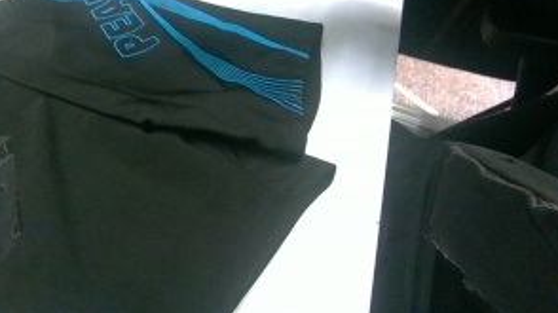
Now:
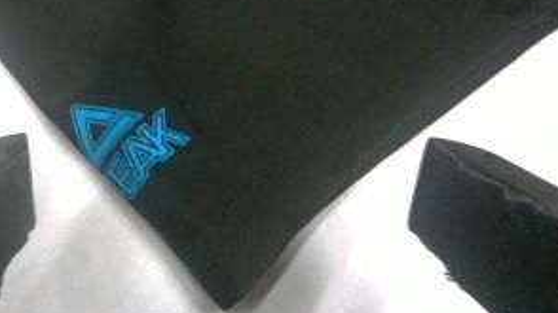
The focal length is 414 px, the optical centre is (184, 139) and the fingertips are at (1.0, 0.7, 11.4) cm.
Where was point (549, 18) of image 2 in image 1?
[304, 198]
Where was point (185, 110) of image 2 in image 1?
out of view
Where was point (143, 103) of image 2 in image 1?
out of view
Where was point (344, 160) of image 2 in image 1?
out of view
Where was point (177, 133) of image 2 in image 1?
out of view
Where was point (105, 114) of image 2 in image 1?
out of view
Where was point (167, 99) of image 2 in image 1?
out of view
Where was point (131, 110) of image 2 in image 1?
out of view
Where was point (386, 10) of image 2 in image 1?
[211, 221]
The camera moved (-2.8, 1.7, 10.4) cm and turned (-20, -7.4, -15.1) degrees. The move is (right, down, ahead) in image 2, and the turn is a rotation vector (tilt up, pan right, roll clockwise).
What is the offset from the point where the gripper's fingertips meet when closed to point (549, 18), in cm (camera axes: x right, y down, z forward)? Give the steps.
Same point in image 1: (304, 198)
Lens distortion: small
Corrected for the turn = (304, 198) rotated by (20, 7.4, 15.1) degrees = (363, 91)
Disparity in x = 363 − 549 = -186 px
Pixels from centre = 363 − 184 = 179 px
Depth = (focal length × move right − pixels from centre × move ahead) ÷ disparity = (414 × (-2.8) − 179 × 10.4) ÷ (-186) = (-1159.2 − 1861.6) ÷ (-186) = -3020.8 ÷ (-186) = 16.2 cm
Right of the camera ≈ 14.5 cm
Down from the camera ≈ -4.8 cm
Offset = (right, down, depth) − fingertips = (14.5, -4.8, 16.2) − (1.0, 0.7, 11.4) = (13.5, -5.5, 4.8) cm
Is that point where the fingertips would close? no
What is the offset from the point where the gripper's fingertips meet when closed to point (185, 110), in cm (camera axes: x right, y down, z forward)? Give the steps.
Same point in image 1: out of view, so can't triangulate
Depth ≈ 12.3 cm
Right of the camera = (x − centre x) × depth ÷ focal length = (185 − 184) × 12.3 ÷ 414 = 0.0 cm
Down from the camera = (y − centre y) × depth ÷ focal length = (110 − 139) × 12.3 ÷ 414 = -0.9 cm
Offset = (right, down, depth) − fingertips = (0.0, -0.9, 12.3) − (1.0, 0.7, 11.4) = (-1.0, -1.6, 0.9) cm
Is that point where the fingertips would close? maybe
